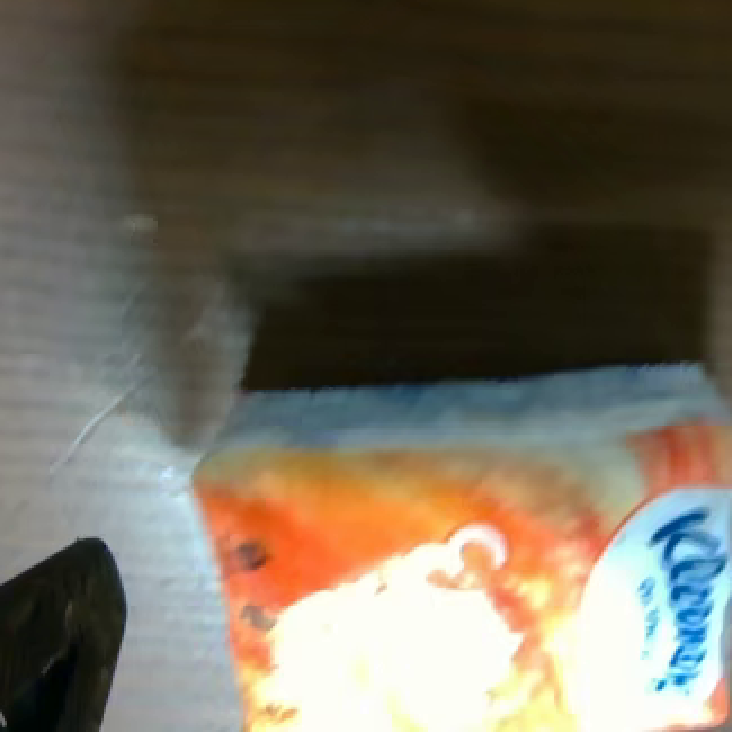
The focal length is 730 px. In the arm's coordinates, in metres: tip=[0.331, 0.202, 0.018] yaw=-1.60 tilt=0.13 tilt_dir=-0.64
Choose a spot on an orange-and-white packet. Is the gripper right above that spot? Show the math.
Orange-and-white packet: at (474, 530)
Going straight down, the gripper lands at: (473, 588)
Gap right in the picture ≈ 0.001 m
Gap up in the picture ≈ 0.008 m
Picture right, in the arm's axes = (cos(yaw), sin(yaw)) = (cos(-1.60), sin(-1.60)) = (-0.029, -1.000)
Picture up, in the arm's axes = (-sin(yaw), cos(yaw)) = (1.000, -0.029)
Move = gap right * picture right + gap up * picture up = 0.001 * (-0.029, -1.000) + 0.008 * (1.000, -0.029) = (0.008, -0.001) m
New position = tip + move = (0.331, 0.202) + (0.008, -0.001) = (0.339, 0.201) m
Distance to move = sqrt(0.008^2 + (-0.001)^2) = 0.008 m
Lined up (within 0.02 m)? 0.008 < 0.02, so yes
